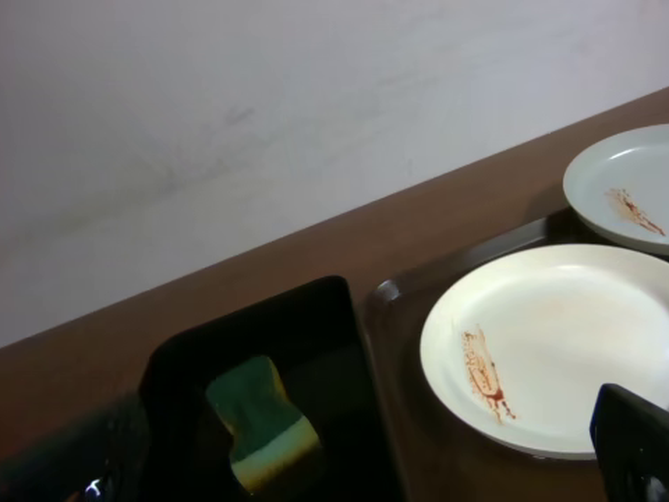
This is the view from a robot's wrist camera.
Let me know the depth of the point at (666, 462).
6.8 cm from the camera.
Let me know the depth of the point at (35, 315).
67.1 cm from the camera.
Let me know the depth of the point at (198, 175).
60.1 cm from the camera.
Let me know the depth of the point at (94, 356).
55.6 cm from the camera.
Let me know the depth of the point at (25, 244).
62.3 cm from the camera.
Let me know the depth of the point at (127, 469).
9.1 cm from the camera.
